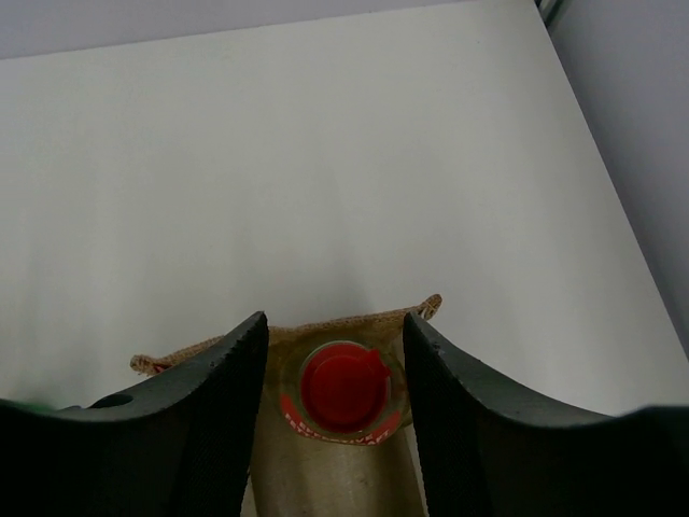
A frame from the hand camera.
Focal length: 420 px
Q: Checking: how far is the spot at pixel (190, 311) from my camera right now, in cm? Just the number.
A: 34.3
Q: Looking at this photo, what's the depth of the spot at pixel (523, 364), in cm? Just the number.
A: 33.5
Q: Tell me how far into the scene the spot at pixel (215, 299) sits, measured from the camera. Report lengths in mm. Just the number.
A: 346
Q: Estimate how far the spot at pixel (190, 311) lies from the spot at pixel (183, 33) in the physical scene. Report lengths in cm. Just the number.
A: 28.9
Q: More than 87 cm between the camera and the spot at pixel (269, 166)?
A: no
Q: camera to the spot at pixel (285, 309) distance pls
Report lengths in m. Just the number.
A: 0.345
